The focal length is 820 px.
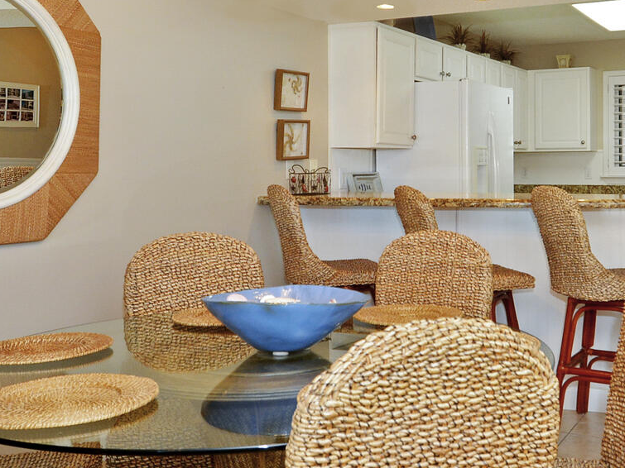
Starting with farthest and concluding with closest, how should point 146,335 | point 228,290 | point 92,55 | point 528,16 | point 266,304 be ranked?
point 528,16, point 92,55, point 228,290, point 146,335, point 266,304

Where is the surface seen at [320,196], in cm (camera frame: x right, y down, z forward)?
(5, -21, 443)

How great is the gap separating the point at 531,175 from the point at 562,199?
432 centimetres

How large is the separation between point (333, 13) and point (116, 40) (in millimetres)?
1459

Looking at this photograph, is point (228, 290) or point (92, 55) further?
point (92, 55)

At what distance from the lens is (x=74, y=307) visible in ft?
11.0

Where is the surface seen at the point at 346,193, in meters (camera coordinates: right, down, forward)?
(0.21, -0.25, 4.98)

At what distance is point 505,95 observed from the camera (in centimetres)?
576

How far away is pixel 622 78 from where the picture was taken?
700 centimetres

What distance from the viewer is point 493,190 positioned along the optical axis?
5.55 meters

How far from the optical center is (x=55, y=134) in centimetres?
321

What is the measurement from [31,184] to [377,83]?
229 cm

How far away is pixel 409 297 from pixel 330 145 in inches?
93.7

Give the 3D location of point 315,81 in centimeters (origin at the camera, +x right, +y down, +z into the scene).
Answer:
(2, -90, 477)

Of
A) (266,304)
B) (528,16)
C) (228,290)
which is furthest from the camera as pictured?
(528,16)

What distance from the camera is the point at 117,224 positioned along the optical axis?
3523 mm

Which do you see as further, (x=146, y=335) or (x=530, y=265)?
(x=530, y=265)

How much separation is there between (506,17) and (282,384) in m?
5.24

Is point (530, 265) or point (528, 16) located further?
point (528, 16)

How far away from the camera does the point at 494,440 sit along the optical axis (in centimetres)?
112

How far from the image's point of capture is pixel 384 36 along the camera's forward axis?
484 centimetres

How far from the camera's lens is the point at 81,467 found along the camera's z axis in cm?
207

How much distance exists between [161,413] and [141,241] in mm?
2165
